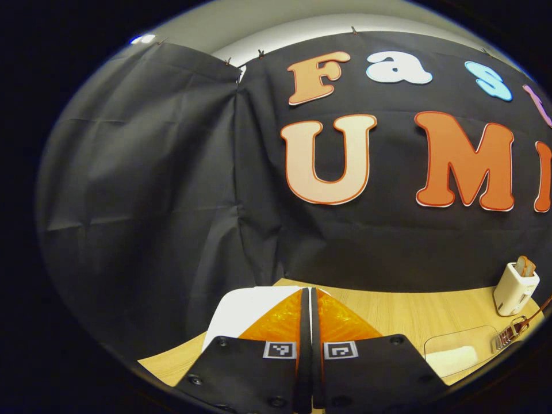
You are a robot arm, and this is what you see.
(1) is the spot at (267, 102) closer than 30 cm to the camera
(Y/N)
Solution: N
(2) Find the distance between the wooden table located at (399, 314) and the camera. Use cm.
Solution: Roughly 39.1 cm
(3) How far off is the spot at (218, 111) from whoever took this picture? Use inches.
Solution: Roughly 29.1 in
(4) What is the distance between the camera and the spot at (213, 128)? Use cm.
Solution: Roughly 72.5 cm
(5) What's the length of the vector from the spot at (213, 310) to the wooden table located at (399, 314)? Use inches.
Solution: Roughly 28.4 in
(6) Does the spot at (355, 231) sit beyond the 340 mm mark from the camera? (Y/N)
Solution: Y
